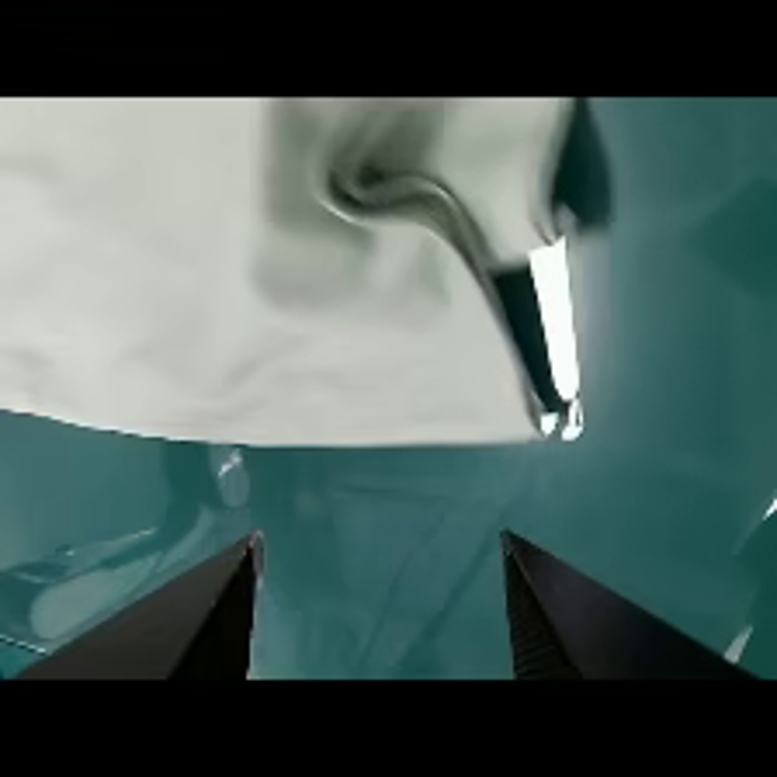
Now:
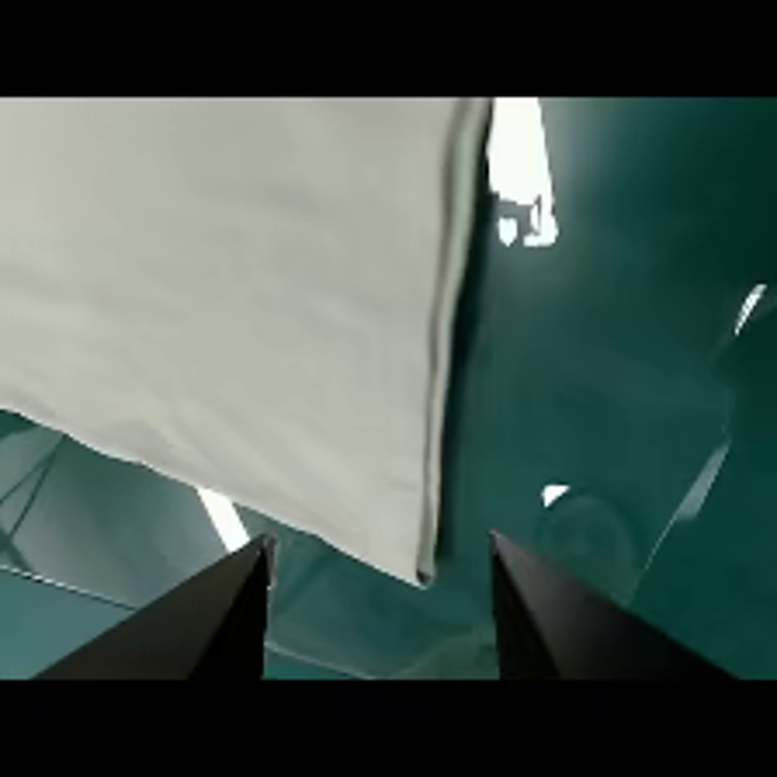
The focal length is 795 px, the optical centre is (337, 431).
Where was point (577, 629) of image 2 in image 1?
on the gripper
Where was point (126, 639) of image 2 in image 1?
on the gripper
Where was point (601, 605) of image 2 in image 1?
on the gripper
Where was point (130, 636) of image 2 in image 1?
on the gripper
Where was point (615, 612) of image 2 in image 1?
on the gripper
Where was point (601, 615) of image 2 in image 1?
on the gripper
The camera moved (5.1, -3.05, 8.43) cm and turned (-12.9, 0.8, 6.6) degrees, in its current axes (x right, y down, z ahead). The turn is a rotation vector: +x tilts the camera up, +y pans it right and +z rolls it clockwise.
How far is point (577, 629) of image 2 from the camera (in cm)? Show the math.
In image 1: it moves with the camera, so can't triangulate
Estimated depth ≈ 12.5 cm
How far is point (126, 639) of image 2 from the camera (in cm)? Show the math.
In image 1: it moves with the camera, so can't triangulate
Estimated depth ≈ 11.4 cm
